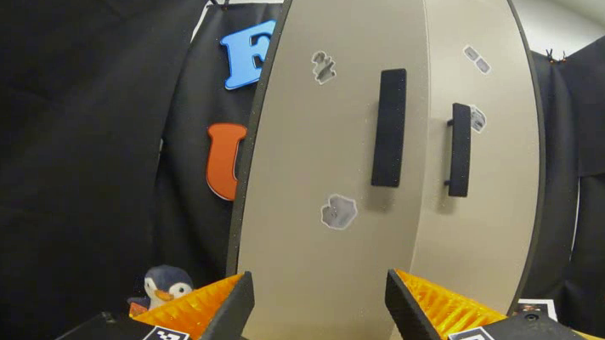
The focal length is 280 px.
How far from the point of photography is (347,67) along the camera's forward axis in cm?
33.0

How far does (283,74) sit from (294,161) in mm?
158

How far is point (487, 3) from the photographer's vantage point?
1.246ft

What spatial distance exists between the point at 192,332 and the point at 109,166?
0.786 m

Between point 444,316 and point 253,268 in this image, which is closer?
point 444,316

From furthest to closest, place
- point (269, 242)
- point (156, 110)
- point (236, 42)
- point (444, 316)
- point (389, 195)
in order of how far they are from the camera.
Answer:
point (236, 42) → point (156, 110) → point (269, 242) → point (389, 195) → point (444, 316)

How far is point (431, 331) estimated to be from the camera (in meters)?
0.079

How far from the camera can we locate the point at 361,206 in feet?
0.949

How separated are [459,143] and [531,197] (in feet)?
0.710

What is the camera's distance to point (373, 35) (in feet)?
1.038

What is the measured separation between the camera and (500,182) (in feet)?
1.102

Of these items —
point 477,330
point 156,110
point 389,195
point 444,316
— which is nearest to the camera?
point 477,330

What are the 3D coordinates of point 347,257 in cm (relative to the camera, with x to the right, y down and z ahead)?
(4.9, 11.1, 28.6)

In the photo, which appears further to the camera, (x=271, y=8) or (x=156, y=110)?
(x=271, y=8)

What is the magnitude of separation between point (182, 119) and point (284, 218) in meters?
0.789

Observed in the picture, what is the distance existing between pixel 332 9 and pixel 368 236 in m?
0.385

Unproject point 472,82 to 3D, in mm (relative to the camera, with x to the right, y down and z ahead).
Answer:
(267, -153, 346)

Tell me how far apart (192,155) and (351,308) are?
831 millimetres

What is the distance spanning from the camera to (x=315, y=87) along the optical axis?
352 mm

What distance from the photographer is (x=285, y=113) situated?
371mm

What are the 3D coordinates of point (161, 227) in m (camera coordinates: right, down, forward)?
(-0.500, 0.235, 0.856)

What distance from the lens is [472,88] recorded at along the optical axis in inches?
13.56

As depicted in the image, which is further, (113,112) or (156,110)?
(156,110)
